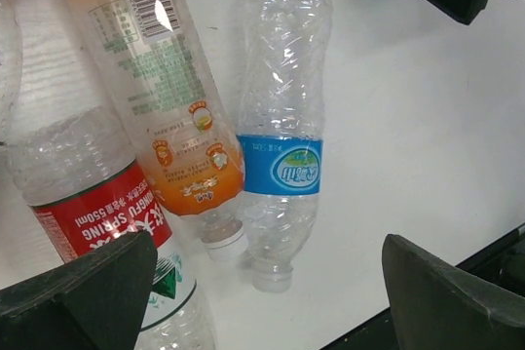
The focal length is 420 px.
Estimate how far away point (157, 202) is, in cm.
26.7
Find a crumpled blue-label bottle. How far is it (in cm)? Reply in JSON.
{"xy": [280, 167], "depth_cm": 29.0}
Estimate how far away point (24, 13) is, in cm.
24.6
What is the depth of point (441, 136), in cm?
46.3
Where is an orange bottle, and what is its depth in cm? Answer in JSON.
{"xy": [155, 84], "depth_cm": 23.5}
